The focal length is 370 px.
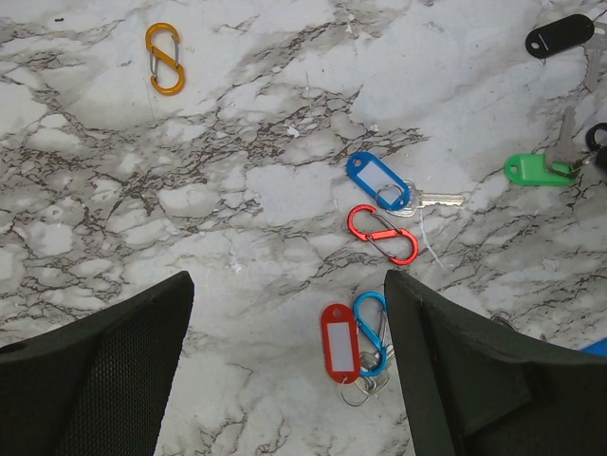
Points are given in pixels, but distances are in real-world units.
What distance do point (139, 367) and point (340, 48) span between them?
0.24 metres

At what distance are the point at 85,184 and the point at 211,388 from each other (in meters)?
0.16

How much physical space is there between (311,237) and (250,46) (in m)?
0.14

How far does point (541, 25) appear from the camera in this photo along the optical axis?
265 millimetres

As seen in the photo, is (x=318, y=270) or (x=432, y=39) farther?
(x=432, y=39)

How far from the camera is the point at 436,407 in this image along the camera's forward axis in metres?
0.09

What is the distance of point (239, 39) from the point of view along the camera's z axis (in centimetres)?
26.1

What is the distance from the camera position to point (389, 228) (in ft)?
0.81

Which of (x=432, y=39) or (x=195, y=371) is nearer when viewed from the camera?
(x=195, y=371)

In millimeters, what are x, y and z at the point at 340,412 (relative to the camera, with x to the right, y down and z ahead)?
(21, 112, 231)

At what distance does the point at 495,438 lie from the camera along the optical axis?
6.8 centimetres

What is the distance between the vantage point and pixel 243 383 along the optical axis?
23.2 centimetres

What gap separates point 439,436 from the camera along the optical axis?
92mm

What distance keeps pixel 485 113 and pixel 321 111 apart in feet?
0.37

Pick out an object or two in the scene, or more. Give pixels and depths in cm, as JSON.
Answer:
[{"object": "blue carabiner", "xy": [372, 328], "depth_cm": 23.7}, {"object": "red-tagged key", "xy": [340, 343], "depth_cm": 23.2}, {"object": "red carabiner", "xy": [381, 235], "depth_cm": 24.0}, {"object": "blue-tagged key", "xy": [379, 181], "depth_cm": 24.7}, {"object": "orange carabiner", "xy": [163, 59], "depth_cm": 25.4}]

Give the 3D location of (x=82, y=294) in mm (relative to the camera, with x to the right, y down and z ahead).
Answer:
(-145, 40, 238)

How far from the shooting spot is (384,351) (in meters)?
0.23

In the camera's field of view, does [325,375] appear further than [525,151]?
No
